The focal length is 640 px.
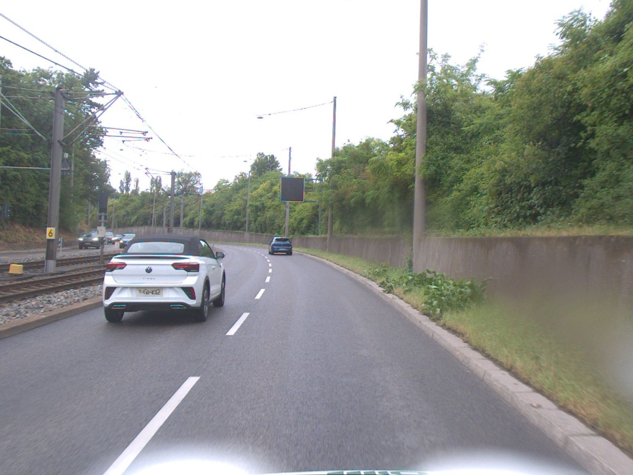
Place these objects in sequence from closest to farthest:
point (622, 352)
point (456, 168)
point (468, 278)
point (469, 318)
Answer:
1. point (622, 352)
2. point (469, 318)
3. point (468, 278)
4. point (456, 168)

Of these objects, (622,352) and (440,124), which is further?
(440,124)

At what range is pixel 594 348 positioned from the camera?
6971 mm

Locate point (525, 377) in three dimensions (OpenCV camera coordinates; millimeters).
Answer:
(2163, 1377, 6522)

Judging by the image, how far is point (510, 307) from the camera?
10775 millimetres

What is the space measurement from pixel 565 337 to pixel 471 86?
13.7 m

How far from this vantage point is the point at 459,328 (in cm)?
976

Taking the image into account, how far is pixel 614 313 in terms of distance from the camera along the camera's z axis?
7.41 m

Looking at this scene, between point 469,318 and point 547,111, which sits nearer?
point 469,318

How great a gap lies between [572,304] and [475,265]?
5194 millimetres

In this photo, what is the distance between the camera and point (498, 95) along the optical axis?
1355cm

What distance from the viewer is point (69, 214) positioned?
6744cm

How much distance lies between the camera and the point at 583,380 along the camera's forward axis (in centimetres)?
576

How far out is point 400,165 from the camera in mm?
23416

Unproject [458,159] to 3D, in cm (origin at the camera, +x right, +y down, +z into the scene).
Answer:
(448, -234, 1993)

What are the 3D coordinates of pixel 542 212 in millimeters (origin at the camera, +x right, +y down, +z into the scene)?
(5098, -545, 14231)

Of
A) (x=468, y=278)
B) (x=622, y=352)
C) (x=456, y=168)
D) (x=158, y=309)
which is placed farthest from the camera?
(x=456, y=168)

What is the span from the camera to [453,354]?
8512 mm

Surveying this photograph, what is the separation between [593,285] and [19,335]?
27.3 feet

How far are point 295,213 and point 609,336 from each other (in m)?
68.2

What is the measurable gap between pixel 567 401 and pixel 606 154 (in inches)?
259

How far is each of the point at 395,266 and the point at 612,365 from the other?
664 inches

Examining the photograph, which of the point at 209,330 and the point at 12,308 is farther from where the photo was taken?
the point at 12,308
